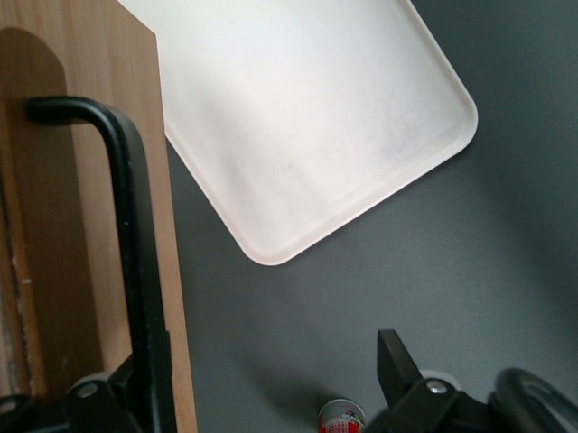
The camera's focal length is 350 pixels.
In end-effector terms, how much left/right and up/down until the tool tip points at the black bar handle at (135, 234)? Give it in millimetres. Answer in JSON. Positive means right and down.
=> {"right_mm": -39, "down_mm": -53}
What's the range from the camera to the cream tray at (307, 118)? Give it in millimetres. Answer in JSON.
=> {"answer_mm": 355}
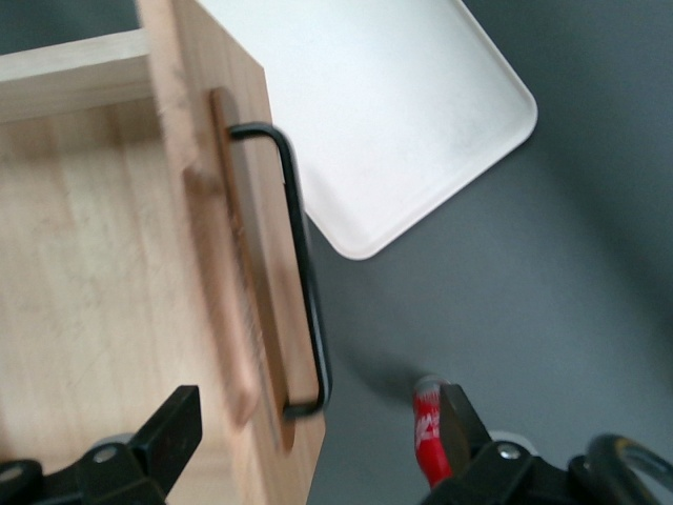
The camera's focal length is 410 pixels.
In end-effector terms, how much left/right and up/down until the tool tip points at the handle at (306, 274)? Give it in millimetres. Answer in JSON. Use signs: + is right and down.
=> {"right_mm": -10, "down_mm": -33}
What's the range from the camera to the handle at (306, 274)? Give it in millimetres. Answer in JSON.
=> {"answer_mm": 223}
